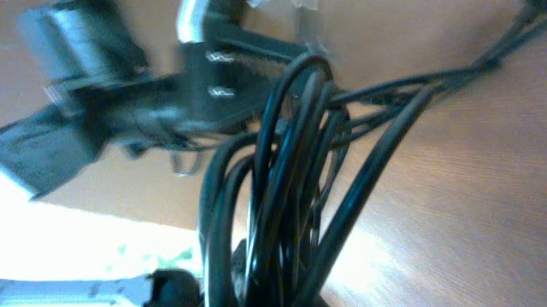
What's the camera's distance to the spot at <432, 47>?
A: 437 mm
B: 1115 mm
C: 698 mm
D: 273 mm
D: 273 mm
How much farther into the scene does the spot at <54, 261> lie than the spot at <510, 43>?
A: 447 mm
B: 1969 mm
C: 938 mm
B: 1969 mm
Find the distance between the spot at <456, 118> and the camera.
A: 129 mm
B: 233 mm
B: 233 mm
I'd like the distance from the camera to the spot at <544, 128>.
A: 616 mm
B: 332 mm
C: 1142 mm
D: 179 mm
D: 179 mm
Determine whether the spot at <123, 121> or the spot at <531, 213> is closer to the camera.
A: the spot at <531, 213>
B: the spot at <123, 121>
A: the spot at <531, 213>
